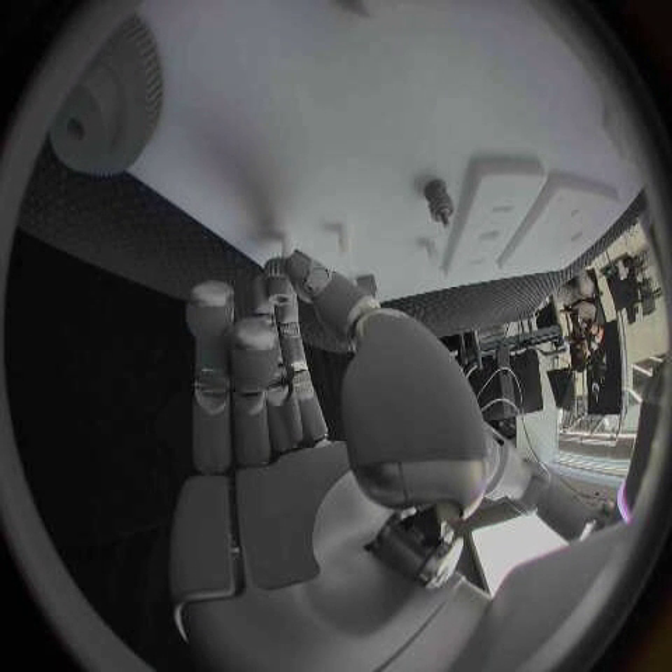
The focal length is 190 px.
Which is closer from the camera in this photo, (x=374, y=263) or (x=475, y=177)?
(x=475, y=177)

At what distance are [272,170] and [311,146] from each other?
0.072 feet

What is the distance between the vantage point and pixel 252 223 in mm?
108

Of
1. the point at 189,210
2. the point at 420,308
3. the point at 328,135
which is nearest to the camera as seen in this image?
the point at 328,135

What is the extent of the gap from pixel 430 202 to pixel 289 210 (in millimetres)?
84

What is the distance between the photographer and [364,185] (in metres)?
0.091

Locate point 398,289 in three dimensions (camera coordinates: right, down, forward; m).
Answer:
(0.083, -0.046, 0.221)

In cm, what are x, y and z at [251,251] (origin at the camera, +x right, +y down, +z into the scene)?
(-6.1, -5.2, 13.3)

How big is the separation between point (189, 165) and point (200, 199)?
0.021m

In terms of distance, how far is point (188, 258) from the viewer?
0.129m

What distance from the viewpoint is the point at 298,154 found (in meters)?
0.073

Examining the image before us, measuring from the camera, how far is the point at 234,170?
73mm

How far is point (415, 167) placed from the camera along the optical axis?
79mm

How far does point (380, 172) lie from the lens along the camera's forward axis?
8.4 centimetres

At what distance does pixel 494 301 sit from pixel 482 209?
291mm

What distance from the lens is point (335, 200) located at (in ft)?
0.330

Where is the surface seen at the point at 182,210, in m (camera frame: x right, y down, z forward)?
(-0.093, -0.063, 0.087)

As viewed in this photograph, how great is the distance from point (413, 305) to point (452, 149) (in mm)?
236

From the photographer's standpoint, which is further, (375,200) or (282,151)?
(375,200)

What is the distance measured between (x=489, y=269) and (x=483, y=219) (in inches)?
4.32

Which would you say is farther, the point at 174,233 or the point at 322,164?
the point at 174,233

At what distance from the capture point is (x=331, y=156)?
7.5 cm

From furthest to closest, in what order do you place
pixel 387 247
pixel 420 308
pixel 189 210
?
pixel 420 308, pixel 387 247, pixel 189 210
